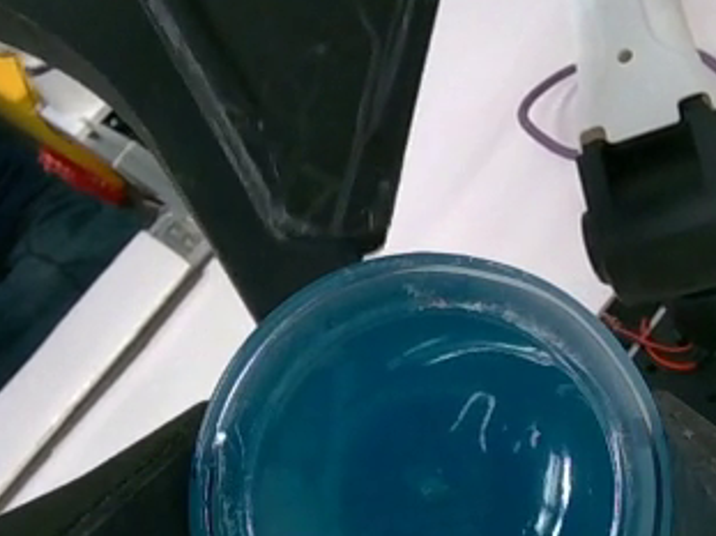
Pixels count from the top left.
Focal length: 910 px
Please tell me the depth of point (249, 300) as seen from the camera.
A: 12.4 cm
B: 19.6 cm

B

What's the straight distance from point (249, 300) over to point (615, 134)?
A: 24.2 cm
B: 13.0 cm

A

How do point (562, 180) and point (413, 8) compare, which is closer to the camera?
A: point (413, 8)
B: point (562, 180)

A

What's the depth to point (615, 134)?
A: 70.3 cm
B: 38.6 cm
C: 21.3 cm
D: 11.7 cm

B

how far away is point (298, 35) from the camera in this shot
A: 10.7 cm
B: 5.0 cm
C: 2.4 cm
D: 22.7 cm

A

